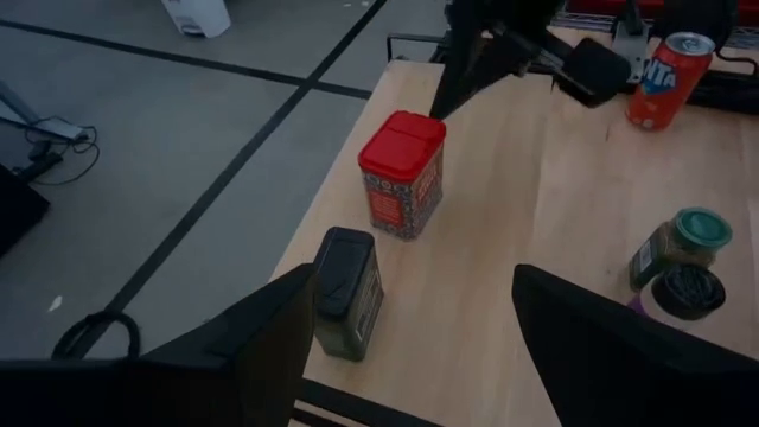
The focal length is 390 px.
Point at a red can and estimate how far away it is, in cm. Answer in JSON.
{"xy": [678, 65], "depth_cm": 49.6}
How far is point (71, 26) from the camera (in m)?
2.909
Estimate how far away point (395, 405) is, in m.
0.251
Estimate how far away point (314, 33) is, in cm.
250.9
